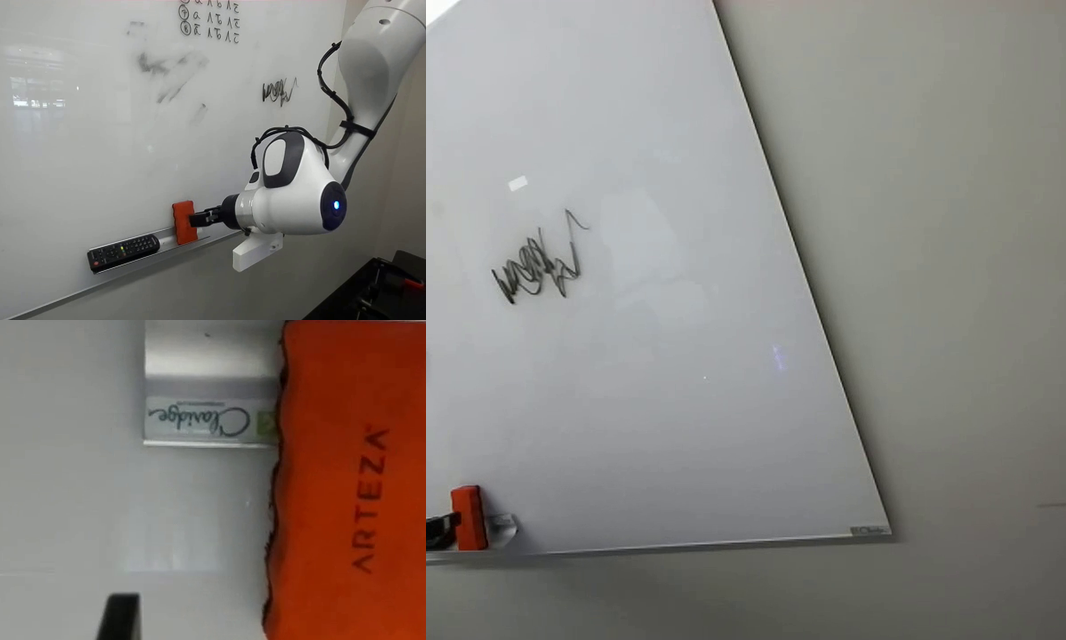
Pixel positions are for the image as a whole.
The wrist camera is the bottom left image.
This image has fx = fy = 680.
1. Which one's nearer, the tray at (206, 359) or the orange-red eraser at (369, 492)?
The orange-red eraser
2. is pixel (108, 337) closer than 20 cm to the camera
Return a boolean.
False
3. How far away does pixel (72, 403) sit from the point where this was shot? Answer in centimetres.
26.1 cm
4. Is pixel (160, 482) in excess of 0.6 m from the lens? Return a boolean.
False
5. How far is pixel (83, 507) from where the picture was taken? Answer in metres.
0.264 m
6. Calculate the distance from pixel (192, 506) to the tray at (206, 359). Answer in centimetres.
5.7 cm
